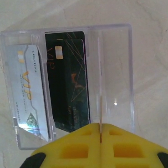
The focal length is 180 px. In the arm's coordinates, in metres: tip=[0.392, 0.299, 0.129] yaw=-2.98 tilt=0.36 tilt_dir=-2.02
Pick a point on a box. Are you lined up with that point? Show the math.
Box: at (113, 28)
Going straight down, the gripper lands at: (86, 99)
Error right in the image ≈ 0.040 m
Error up in the image ≈ 0.058 m
Image right, in the arm's axes = (cos(yaw), sin(yaw)) = (cos(-2.98), sin(-2.98)) = (-0.987, -0.161)
Image up, in the arm's axes = (-sin(yaw), cos(yaw)) = (0.161, -0.987)
Move = error right * image right + error up * image up = 0.040 * (-0.987, -0.161) + 0.058 * (0.161, -0.987) = (-0.030, -0.064) m
Goal = tip + move = (0.392, 0.299) + (-0.030, -0.064) = (0.362, 0.235) m
Length of the move = sqrt((-0.030)^2 + (-0.064)^2) = 0.071 m
Lined up (within 0.02 m)? 0.071 >= 0.02, so no
